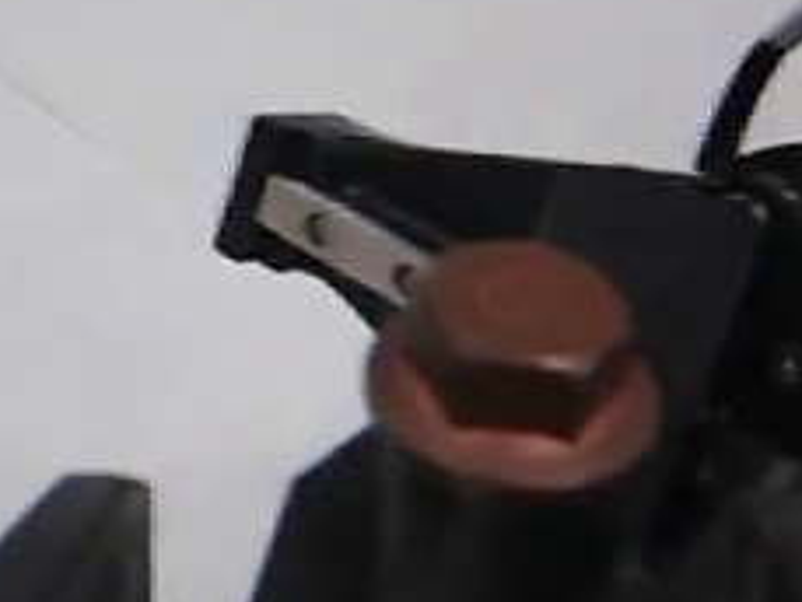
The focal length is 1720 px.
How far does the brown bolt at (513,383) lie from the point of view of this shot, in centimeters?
It's about 11.7cm away.
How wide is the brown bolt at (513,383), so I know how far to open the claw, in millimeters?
It measures about 20mm.
